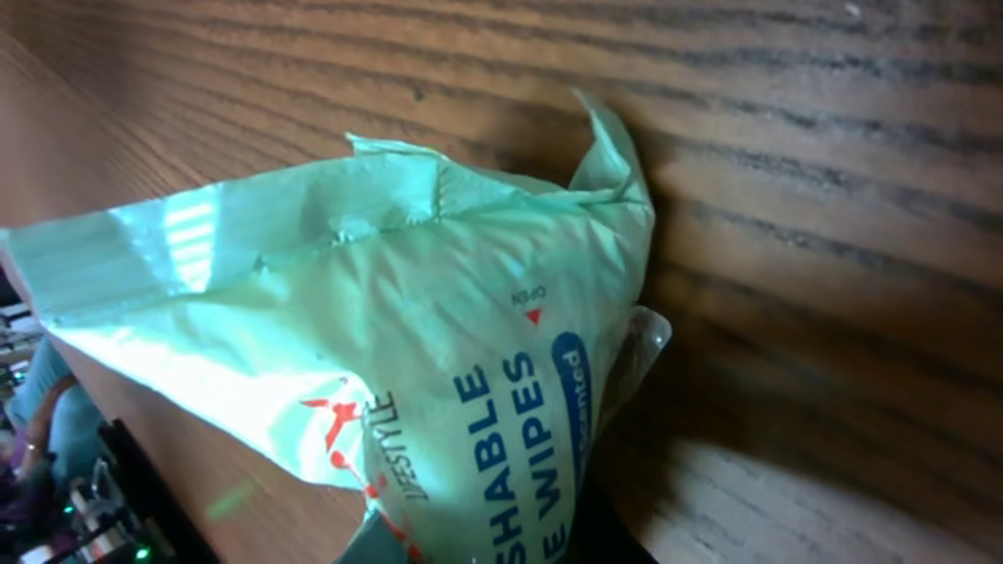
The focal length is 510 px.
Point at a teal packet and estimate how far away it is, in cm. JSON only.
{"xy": [367, 303], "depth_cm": 6.4}
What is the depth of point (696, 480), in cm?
9.4
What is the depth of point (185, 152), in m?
0.189
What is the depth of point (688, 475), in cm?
9.5
